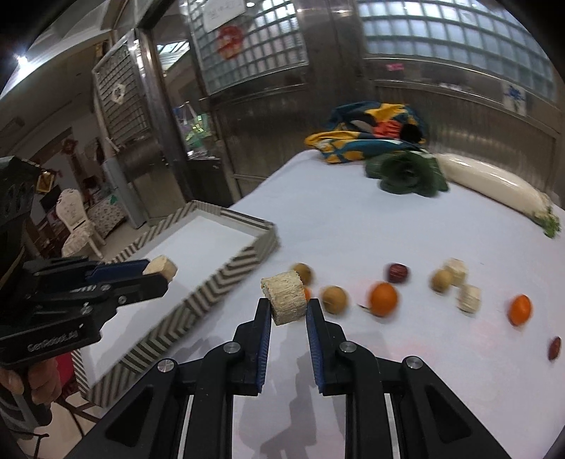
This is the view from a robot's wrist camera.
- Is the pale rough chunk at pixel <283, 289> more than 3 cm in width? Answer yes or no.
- no
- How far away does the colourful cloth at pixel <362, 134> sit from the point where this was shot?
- 45.4 cm
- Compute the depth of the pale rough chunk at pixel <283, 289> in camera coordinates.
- 11.8 cm
